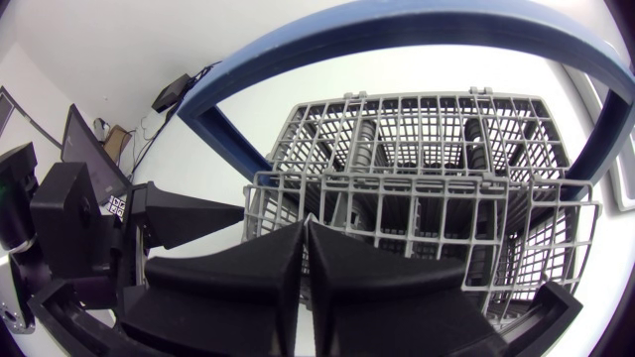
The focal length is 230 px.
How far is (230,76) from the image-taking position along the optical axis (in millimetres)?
78

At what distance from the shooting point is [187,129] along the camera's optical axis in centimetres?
59.6

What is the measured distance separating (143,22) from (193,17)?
0.269 meters

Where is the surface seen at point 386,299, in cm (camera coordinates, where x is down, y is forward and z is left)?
(2.6, 3.7, -1.5)

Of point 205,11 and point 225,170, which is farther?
point 205,11

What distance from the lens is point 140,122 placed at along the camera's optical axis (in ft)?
3.491

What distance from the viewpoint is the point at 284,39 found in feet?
0.205

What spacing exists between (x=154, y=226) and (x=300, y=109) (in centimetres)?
15.4

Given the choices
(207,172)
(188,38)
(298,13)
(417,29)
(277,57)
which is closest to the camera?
(417,29)

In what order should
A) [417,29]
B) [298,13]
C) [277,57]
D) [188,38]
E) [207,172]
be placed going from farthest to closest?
[188,38], [298,13], [207,172], [277,57], [417,29]

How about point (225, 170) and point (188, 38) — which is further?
point (188, 38)

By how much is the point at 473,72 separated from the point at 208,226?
1.318 feet

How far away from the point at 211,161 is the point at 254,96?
0.175 metres

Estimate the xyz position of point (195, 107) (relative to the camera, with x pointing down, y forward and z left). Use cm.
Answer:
(-2.9, 9.9, 5.5)

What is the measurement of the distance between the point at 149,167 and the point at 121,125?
135.9 centimetres

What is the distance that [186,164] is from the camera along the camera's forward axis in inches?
19.30

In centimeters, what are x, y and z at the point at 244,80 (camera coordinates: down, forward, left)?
(-3.3, 7.9, 2.4)

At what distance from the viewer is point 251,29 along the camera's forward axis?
618 mm

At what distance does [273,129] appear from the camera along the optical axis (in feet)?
1.291

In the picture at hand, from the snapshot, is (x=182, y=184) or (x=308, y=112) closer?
(x=308, y=112)

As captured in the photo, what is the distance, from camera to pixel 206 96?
9.1 centimetres

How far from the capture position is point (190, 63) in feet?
2.584

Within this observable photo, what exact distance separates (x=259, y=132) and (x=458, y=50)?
1.317 feet
